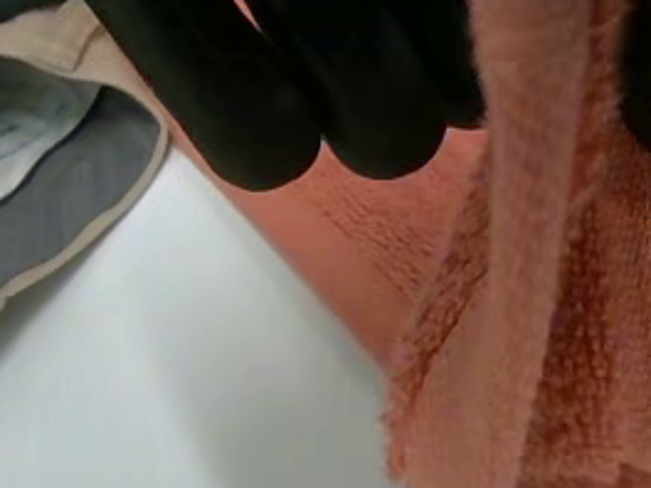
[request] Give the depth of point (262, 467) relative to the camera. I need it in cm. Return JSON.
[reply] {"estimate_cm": 22.9}
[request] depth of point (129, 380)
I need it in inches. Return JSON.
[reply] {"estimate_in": 10.3}
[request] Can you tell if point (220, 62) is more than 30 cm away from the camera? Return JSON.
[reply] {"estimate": false}
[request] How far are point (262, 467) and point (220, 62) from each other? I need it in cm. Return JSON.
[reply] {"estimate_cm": 13.4}
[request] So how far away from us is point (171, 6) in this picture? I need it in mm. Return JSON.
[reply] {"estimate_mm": 117}
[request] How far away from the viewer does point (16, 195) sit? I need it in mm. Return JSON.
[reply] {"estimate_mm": 321}
